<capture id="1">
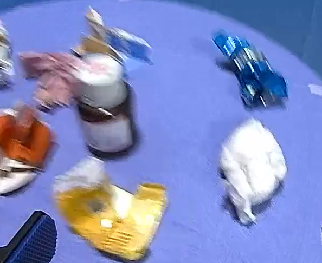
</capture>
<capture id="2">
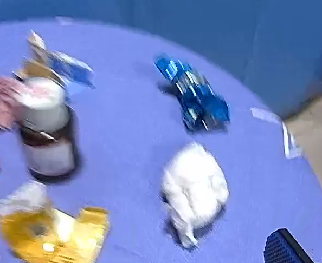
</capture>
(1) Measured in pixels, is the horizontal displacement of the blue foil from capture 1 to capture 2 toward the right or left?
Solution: left
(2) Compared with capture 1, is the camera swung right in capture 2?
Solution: yes
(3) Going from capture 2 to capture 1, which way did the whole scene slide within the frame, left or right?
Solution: right
